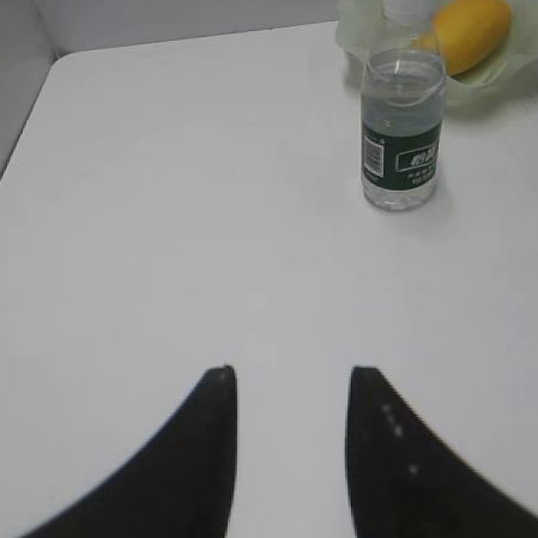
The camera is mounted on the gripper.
In the approach direction, what's the distance between the fingertips and the bottle located at (405, 74) (centimeters)?

31.0 cm

If I wanted my jaws lined up with the bottle located at (405, 74), how far would I slide sideways (centimeters)?

Right 8.1 cm

